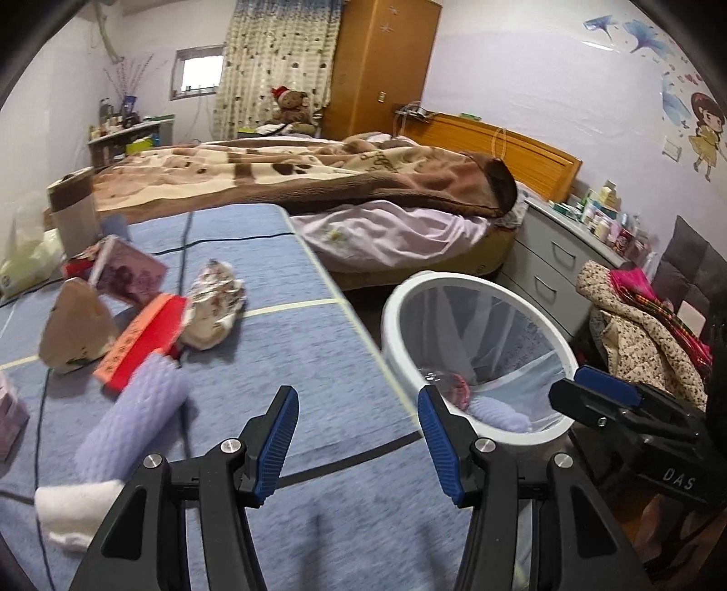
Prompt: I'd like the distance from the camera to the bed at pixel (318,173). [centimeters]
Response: 85 cm

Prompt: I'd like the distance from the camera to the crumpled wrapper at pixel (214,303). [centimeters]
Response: 21 cm

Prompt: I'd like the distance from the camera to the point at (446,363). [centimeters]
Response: 41 cm

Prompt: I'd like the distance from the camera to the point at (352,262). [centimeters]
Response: 63 cm

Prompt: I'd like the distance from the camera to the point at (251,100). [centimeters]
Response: 180 cm

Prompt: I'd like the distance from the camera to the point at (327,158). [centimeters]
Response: 97 cm

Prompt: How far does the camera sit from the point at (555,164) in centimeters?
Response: 90 cm

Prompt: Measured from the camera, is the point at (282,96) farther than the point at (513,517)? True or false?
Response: true

